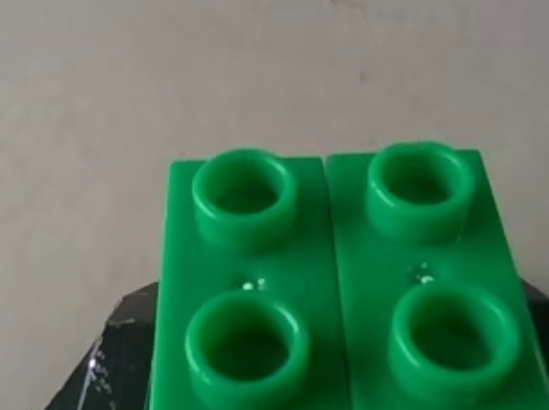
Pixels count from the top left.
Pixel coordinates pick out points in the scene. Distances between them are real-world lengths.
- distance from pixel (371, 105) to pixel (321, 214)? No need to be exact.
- 6 cm
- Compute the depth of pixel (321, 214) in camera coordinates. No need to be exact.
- 7 cm
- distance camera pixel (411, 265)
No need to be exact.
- 7 cm
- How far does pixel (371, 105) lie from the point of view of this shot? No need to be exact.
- 13 cm
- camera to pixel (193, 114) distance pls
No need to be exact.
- 13 cm
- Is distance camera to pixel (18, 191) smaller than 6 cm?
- no
